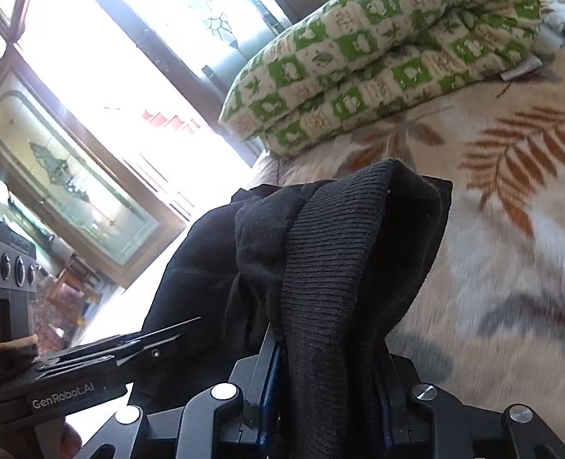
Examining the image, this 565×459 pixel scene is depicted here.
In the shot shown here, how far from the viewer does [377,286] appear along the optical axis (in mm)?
102

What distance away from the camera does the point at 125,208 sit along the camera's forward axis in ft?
6.690

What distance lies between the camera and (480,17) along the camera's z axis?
0.904 ft

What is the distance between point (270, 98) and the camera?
0.393 m

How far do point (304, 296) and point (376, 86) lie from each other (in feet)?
1.171

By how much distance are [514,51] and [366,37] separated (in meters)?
0.186

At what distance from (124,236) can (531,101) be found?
2.360 m

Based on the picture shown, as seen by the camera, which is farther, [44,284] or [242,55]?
[44,284]

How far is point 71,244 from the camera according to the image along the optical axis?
6.715ft

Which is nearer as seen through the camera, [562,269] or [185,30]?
[562,269]

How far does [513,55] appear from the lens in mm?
274

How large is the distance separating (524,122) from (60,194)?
2471 millimetres

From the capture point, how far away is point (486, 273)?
7.22 inches

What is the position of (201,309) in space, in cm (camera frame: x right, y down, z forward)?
(-4.8, 4.6, 18.0)

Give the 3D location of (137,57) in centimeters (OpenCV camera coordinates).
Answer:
(-78.1, -90.1, 140.3)

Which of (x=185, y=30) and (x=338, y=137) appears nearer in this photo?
(x=338, y=137)

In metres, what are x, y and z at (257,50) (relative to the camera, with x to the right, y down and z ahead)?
(-0.113, -0.688, 1.103)

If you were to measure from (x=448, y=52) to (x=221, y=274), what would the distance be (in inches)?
14.16

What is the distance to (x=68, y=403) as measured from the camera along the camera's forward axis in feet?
0.349

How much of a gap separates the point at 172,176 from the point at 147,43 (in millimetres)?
1070

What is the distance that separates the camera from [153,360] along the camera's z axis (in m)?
0.155

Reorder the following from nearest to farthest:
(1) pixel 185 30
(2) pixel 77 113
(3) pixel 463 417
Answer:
(3) pixel 463 417, (1) pixel 185 30, (2) pixel 77 113

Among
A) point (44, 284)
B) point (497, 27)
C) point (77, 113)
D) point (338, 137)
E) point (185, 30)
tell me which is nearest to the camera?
point (497, 27)
